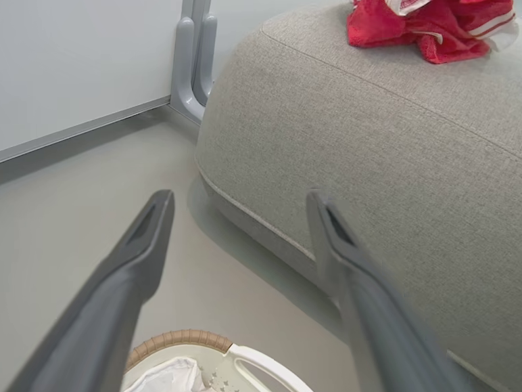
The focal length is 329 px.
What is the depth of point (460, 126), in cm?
29.5
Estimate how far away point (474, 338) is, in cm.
33.2
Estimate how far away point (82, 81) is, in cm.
52.3
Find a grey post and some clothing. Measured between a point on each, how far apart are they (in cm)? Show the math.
Grey post: at (194, 52), depth ≈ 68.8 cm
Clothing: at (427, 11), depth ≈ 31.4 cm
Gap in the image plane ≈ 29.0 cm
Depth gap = 68.8 - 31.4 = 37.4 cm
Distance = sqrt(gap in the image plane^2 + depth gap^2) = sqrt(29.0^2 + 37.4^2) = 47.3 cm
